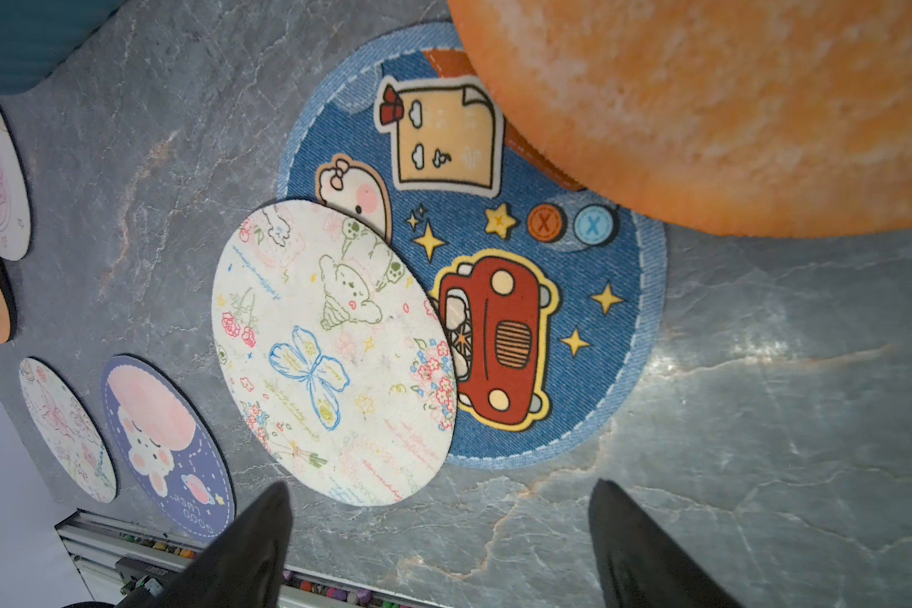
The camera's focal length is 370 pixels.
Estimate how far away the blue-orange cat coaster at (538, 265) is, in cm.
14.0
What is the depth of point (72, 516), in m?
0.587
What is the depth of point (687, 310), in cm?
12.8
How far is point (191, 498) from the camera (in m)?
0.335
